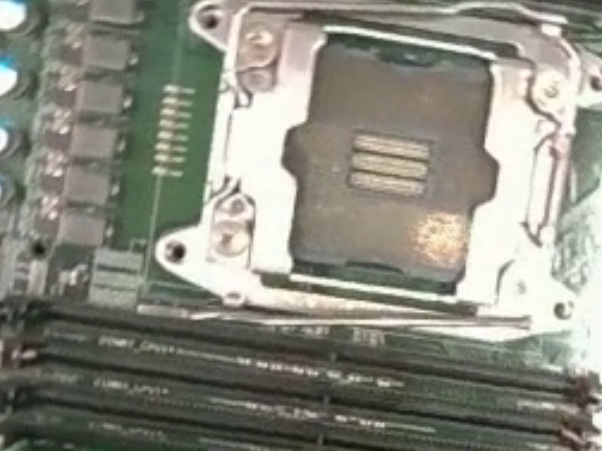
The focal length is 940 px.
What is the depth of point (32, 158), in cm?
22.4
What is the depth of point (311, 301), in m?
0.23
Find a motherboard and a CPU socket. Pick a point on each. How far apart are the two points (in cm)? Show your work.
Motherboard: pixel (242, 153), depth: about 22.1 cm
CPU socket: pixel (390, 137), depth: about 22.4 cm
Gap in the image plane: about 3.5 cm
Depth gap = 22.4 - 22.1 = 0.3 cm
Distance = sqrt(gap in the image plane^2 + depth gap^2) = sqrt(3.5^2 + 0.3^2) = 3.5 cm
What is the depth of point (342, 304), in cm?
22.7
